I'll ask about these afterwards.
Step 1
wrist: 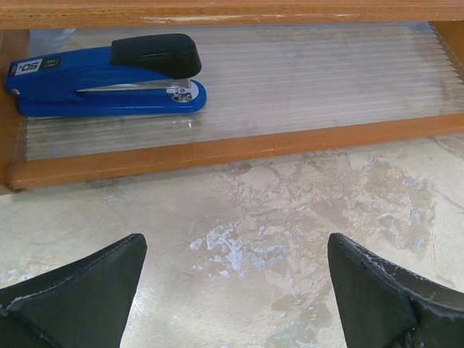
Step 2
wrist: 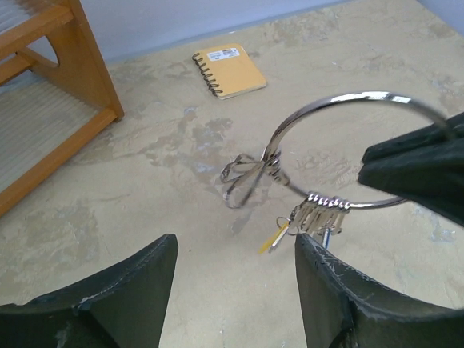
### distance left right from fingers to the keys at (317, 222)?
0.049 m to the right

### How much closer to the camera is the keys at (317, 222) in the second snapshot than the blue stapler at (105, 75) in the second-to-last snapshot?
0.044 m

